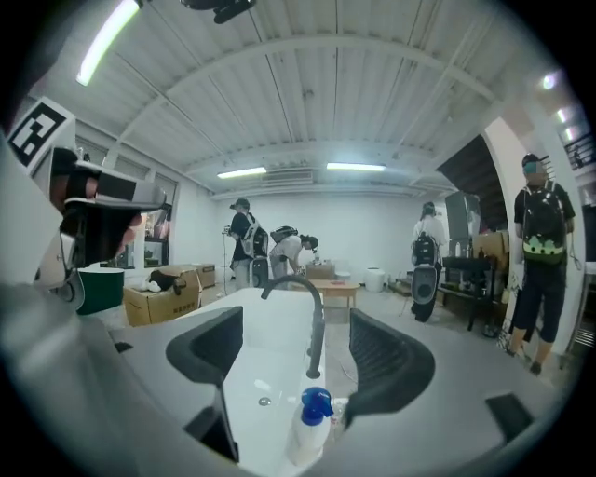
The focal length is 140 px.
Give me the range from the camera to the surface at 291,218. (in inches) 146.6 in from the camera.
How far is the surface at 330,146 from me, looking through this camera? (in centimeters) The surface at 330,146 sits about 211.1 cm away.
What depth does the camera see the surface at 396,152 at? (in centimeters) It's about 186.5 cm away.
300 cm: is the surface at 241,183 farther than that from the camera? yep
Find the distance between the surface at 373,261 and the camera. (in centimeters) It's roughly 334.1 cm from the lens.
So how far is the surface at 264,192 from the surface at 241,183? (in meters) 0.782 m or so.
